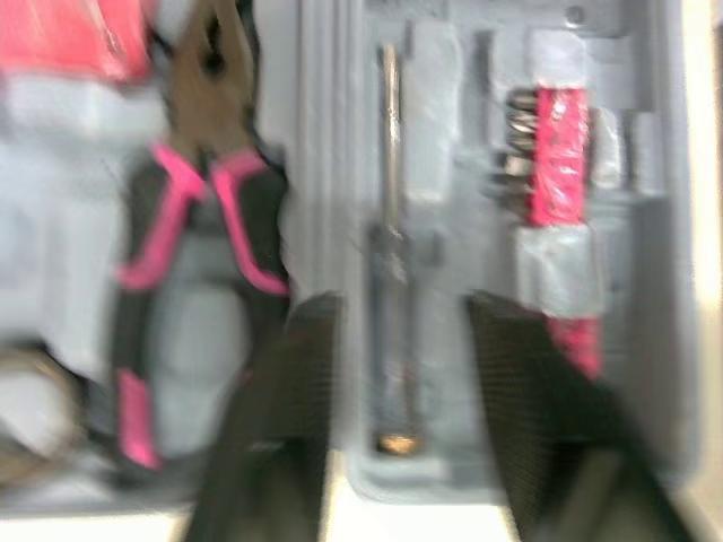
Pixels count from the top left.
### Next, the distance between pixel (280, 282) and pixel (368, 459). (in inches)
Estimated: 2.4 inches.

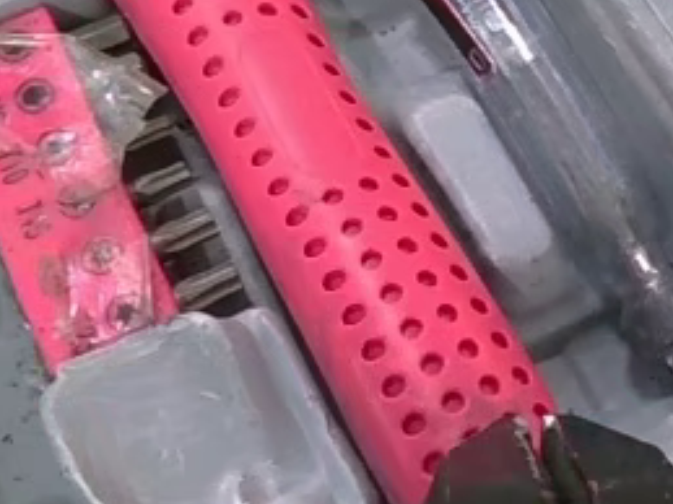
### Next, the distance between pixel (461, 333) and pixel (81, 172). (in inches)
Estimated: 1.9 inches.

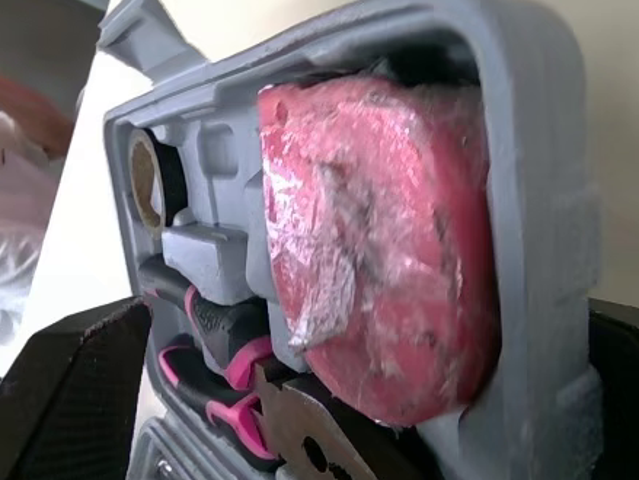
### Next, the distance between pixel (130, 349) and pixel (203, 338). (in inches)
Estimated: 2.9 inches.

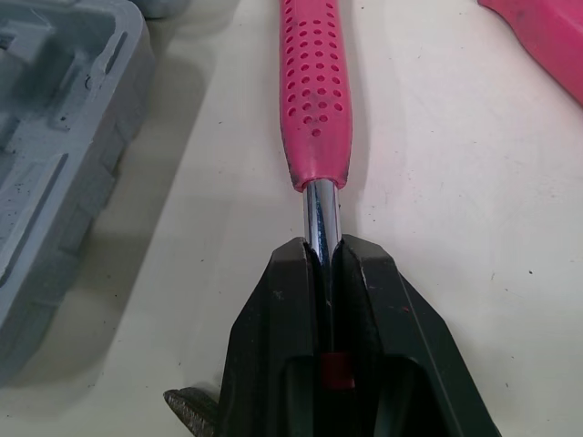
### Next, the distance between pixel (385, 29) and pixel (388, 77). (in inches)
Estimated: 0.9 inches.

